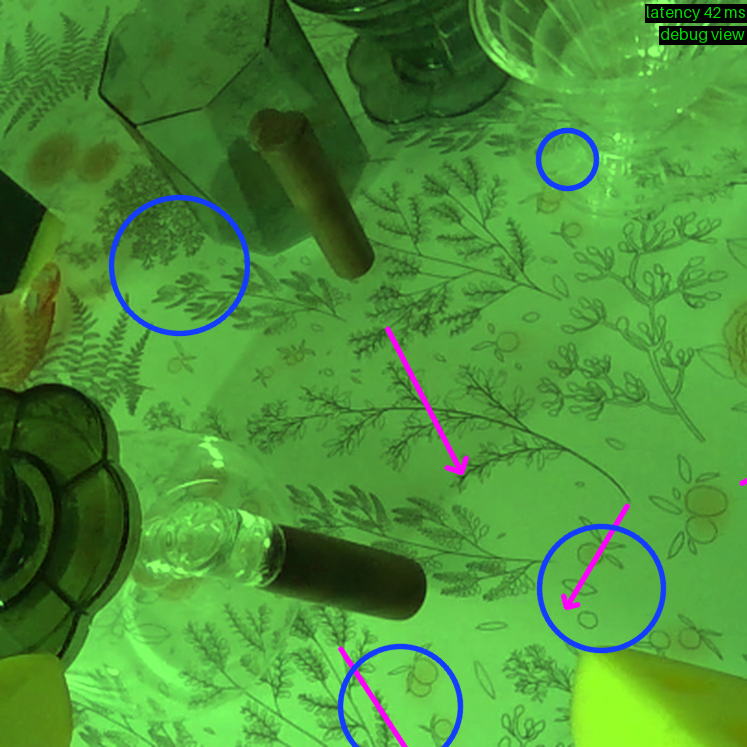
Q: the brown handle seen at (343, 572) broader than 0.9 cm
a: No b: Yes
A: b
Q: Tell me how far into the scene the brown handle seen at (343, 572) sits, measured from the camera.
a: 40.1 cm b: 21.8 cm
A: b
